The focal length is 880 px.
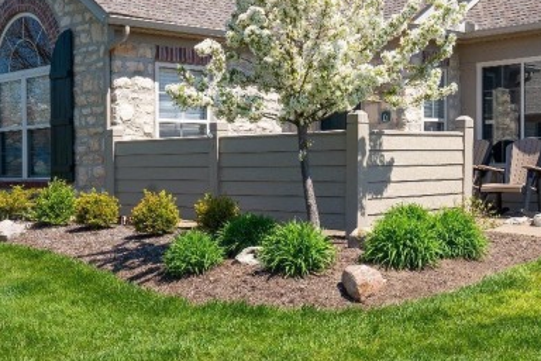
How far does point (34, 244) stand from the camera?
10.4m

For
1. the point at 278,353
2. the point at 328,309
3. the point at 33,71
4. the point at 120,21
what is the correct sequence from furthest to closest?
the point at 33,71, the point at 120,21, the point at 328,309, the point at 278,353

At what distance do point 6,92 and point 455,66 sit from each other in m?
7.41

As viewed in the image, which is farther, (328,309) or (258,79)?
(258,79)

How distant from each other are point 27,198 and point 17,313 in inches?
213

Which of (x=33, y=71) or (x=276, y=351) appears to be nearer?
(x=276, y=351)

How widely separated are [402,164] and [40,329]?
160 inches

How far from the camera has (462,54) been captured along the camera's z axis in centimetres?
1411

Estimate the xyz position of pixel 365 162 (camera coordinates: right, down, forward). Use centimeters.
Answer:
(95, -18, 874)

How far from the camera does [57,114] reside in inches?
517

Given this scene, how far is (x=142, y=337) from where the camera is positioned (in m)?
6.36

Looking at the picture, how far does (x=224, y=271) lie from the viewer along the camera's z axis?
8019 mm

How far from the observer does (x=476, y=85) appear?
13.9m

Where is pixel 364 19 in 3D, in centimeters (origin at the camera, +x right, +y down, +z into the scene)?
(87, -150, 807)

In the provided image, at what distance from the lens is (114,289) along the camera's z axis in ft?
26.1

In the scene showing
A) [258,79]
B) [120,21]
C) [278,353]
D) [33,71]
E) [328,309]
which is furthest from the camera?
[33,71]

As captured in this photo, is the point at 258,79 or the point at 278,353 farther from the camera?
the point at 258,79

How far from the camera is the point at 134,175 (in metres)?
11.8

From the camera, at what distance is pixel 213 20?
12758 millimetres

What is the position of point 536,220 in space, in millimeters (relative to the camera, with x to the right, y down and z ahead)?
(3355, 511, 10949)

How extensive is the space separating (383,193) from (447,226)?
3.06ft

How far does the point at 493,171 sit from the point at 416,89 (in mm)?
4857

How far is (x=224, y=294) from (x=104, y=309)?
3.18ft
